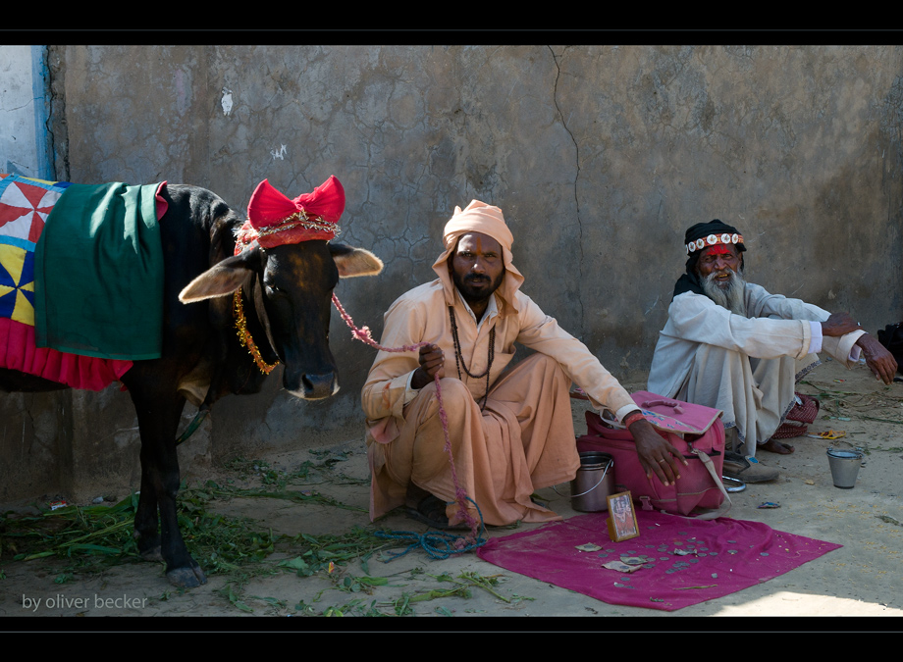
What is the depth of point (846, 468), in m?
4.758
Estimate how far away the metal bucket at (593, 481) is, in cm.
442.2
